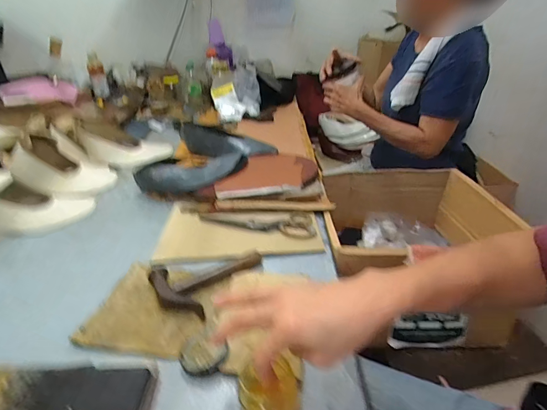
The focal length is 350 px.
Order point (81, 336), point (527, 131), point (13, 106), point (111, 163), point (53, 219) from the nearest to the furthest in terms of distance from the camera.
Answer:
point (81, 336) → point (53, 219) → point (111, 163) → point (527, 131) → point (13, 106)

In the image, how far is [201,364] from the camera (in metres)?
0.406

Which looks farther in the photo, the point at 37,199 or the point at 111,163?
the point at 111,163

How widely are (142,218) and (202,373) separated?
0.402 m

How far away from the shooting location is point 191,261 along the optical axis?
59.3 centimetres

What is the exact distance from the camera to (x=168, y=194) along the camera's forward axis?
30.82 inches

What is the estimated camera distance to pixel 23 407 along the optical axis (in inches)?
13.50

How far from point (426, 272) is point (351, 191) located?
23.06 inches

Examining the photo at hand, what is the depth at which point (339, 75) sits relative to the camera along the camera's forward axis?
923mm

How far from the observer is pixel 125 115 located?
123.4 cm

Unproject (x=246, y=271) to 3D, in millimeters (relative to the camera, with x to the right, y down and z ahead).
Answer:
(-44, 105, 552)

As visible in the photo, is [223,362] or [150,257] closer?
[223,362]

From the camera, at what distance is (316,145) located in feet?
5.102

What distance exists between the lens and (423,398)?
49.4 centimetres

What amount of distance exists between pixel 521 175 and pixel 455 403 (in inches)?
38.55

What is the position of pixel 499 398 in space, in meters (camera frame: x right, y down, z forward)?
(0.392, 0.334, 0.601)

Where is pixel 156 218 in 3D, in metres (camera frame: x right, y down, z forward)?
(-0.242, 0.027, 0.716)

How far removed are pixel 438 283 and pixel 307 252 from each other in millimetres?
286

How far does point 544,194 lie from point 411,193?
2.105ft

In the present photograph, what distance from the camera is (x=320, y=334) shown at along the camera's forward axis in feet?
0.993

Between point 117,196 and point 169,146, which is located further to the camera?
point 169,146

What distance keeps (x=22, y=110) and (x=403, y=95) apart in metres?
1.546

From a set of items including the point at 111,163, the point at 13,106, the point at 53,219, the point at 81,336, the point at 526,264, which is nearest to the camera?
the point at 526,264
